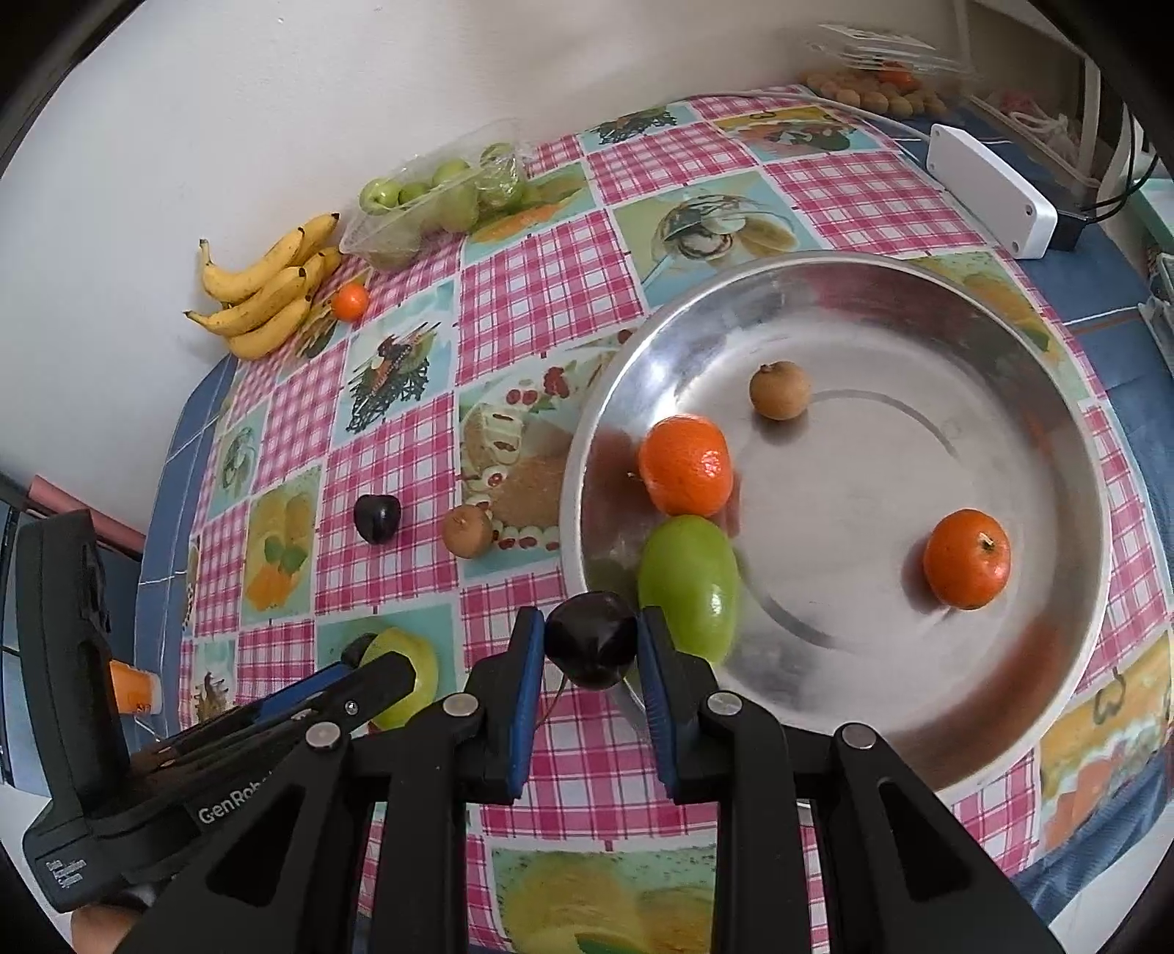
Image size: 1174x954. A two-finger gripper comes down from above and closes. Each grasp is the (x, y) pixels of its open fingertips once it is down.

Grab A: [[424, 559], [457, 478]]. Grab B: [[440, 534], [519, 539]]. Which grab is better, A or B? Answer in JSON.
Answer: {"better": "B", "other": "misses"}

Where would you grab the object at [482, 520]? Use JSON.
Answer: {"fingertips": [[457, 579], [497, 494]]}

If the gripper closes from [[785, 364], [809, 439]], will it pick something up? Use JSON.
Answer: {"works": true}

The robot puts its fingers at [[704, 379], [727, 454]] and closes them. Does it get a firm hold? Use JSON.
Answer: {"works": false, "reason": "misses"}

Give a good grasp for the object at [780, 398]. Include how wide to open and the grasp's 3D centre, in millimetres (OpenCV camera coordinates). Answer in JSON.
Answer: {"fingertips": [[727, 399], [832, 407]], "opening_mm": 48, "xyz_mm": [86, -45, 182]}

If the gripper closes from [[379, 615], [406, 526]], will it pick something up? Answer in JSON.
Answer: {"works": false, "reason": "slips"}

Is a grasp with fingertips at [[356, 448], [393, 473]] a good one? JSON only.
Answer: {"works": false, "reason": "misses"}

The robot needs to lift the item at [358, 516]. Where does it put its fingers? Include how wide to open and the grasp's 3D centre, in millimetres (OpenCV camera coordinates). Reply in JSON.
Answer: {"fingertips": [[370, 563], [402, 483]], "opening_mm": 51, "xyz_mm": [-115, 11, 243]}

